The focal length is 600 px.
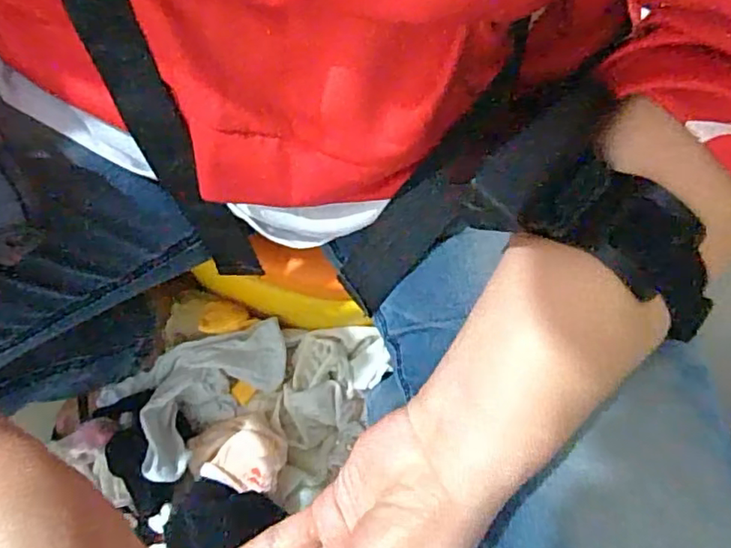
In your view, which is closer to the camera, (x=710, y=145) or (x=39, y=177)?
(x=710, y=145)

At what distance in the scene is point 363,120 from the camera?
26.5 centimetres

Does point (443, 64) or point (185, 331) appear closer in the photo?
point (443, 64)

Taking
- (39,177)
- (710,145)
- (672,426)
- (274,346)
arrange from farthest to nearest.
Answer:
(274,346), (39,177), (672,426), (710,145)

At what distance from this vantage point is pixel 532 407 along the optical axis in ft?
0.723

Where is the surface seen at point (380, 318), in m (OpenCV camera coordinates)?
(0.008, 0.025, 0.340)

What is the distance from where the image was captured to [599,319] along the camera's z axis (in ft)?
0.734

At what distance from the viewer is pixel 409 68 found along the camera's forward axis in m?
0.254

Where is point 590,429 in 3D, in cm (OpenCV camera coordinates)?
(9.0, 6.3, 24.0)

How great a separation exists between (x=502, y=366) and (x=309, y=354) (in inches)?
12.25

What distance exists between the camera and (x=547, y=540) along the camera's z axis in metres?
0.229

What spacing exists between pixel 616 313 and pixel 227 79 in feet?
0.609

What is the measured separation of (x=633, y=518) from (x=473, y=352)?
84mm

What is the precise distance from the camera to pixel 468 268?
0.296m

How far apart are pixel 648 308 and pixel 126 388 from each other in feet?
1.490

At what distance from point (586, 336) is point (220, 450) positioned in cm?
36.0

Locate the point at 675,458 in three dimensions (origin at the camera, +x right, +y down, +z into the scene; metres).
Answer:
(0.122, 0.072, 0.235)

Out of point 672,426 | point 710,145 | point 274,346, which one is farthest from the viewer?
point 274,346

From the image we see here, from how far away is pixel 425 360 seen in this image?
0.302 metres

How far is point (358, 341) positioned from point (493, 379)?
0.944 feet

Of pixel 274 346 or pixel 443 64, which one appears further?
pixel 274 346

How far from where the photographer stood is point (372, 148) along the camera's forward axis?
27.4cm

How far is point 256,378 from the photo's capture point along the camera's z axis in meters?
0.515
